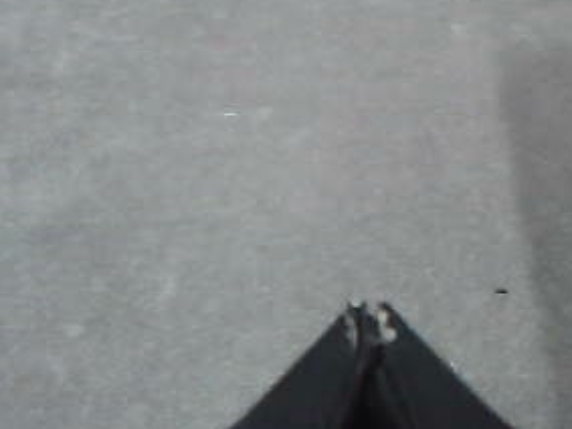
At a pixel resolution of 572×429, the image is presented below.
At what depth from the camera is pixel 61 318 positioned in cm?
32.0

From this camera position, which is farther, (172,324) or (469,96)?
(469,96)

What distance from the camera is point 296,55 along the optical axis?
444 mm

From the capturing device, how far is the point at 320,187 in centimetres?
35.7

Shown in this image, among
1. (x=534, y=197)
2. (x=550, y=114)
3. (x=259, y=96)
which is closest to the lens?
(x=534, y=197)

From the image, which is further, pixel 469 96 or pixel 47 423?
pixel 469 96

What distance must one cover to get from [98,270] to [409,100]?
0.498ft

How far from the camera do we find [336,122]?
15.44 inches

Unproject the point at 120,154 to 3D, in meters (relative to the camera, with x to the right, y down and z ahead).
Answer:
(-0.070, -0.025, 0.394)

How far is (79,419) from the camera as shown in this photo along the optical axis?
28.3 centimetres

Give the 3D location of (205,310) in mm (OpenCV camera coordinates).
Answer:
(-27, 32, 312)

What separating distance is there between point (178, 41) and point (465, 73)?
0.500ft

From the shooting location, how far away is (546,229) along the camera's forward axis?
12.54 inches

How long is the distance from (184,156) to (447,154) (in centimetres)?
10.9

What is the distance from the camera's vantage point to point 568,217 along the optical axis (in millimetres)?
322

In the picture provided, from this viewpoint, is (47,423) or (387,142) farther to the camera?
(387,142)

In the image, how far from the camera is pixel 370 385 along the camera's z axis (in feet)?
0.367

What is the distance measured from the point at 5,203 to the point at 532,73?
23.0 cm

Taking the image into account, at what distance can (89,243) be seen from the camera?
0.349 m

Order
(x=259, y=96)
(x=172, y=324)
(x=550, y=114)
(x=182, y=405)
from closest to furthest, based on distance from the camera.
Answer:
1. (x=182, y=405)
2. (x=172, y=324)
3. (x=550, y=114)
4. (x=259, y=96)

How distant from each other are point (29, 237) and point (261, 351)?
0.114 metres

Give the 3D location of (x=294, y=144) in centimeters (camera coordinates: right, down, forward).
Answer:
(0.3, -2.9, 38.2)

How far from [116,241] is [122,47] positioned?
16.1cm
